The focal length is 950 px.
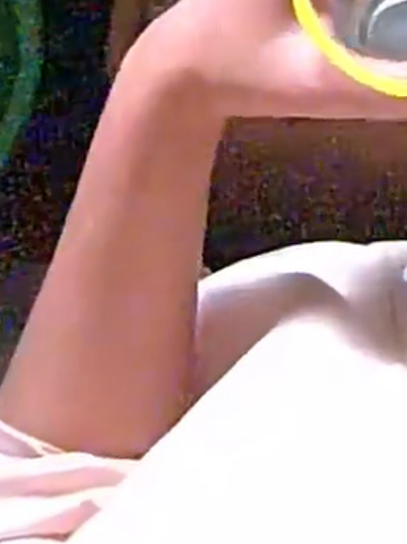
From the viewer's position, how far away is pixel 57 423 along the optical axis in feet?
1.154

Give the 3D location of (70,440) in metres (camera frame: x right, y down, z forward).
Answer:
(-0.047, 0.059, 0.348)

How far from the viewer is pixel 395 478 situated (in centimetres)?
28.3

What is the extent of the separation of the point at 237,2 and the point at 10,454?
0.188 metres

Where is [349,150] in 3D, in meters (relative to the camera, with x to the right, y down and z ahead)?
(0.071, -0.059, 0.456)

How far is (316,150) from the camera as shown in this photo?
1.488 feet

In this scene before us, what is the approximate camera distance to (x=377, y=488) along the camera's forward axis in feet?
0.925

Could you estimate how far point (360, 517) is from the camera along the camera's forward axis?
278 millimetres

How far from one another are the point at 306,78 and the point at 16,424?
0.175 m

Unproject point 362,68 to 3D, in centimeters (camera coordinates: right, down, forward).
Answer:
(4.6, -5.9, 26.9)

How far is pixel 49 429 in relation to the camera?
13.94 inches

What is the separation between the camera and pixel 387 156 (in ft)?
1.503

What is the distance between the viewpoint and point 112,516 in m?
0.298

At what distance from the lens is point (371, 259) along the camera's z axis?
379 mm
